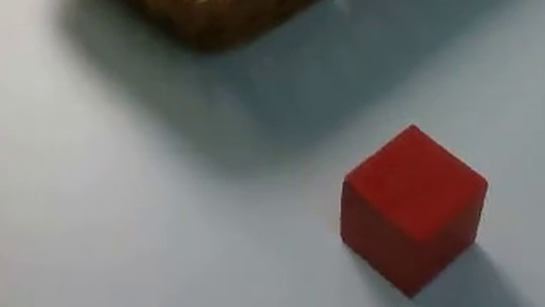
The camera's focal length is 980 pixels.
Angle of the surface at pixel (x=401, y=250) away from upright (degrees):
1 degree
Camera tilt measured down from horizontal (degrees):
51 degrees
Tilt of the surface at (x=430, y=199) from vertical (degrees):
89 degrees
